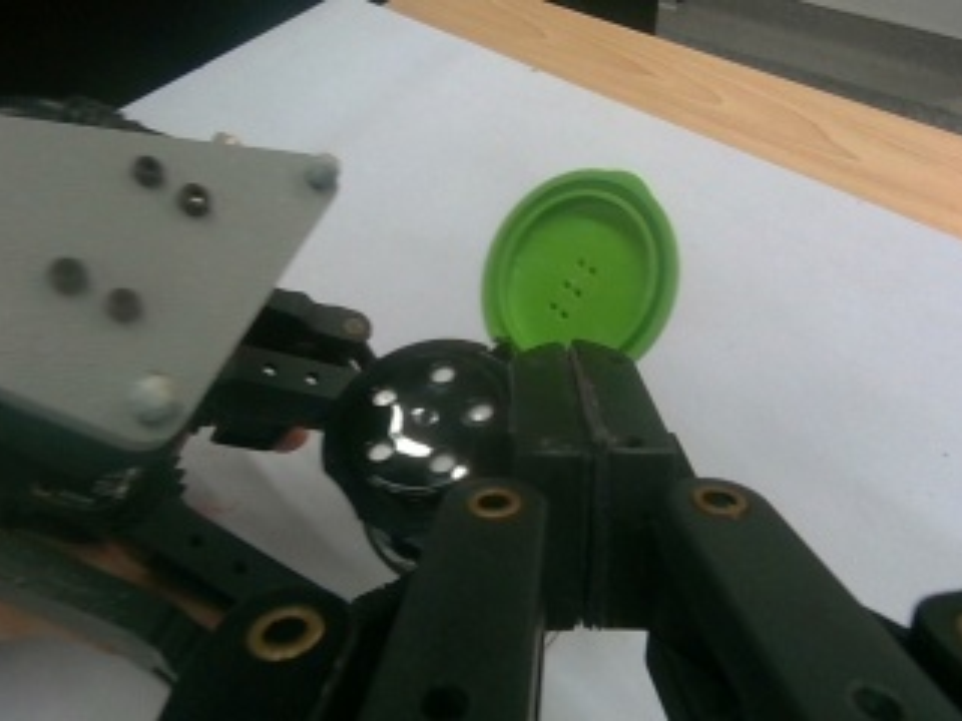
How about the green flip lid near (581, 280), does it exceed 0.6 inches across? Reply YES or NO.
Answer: YES.
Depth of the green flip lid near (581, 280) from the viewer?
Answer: 12.4 centimetres.
